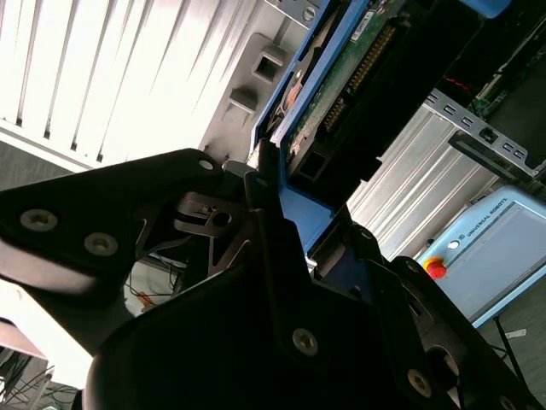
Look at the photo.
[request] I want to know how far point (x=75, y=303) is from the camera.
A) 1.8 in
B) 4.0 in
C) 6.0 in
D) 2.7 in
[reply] D) 2.7 in
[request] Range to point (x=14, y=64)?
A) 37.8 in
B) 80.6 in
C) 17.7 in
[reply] C) 17.7 in
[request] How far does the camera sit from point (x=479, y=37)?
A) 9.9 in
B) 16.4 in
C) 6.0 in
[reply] B) 16.4 in
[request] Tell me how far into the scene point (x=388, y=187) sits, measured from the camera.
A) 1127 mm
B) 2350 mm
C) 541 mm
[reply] C) 541 mm
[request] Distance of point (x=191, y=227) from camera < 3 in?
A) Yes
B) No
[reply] B) No
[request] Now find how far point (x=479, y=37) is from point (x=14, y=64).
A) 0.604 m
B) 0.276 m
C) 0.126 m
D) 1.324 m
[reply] A) 0.604 m
